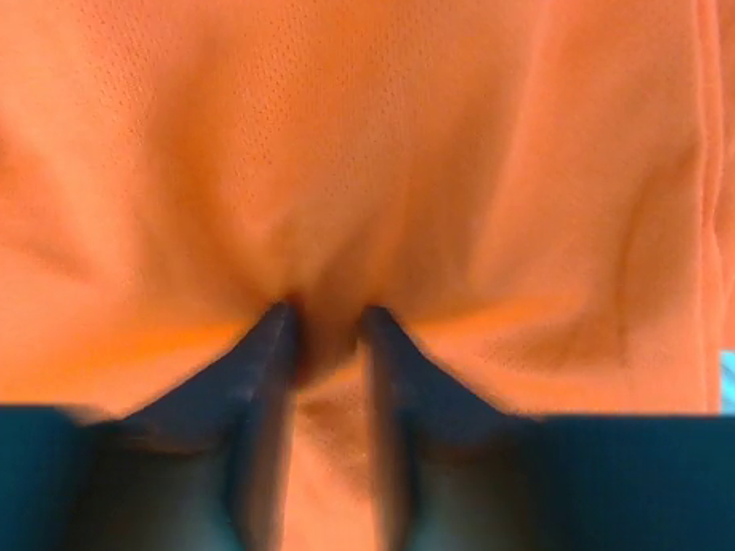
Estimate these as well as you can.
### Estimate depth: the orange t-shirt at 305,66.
Approx. 0.112m.

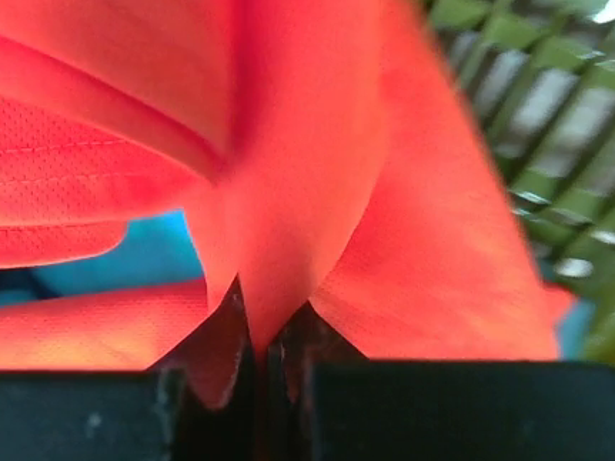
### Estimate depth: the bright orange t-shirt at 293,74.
Approx. 0.120m.

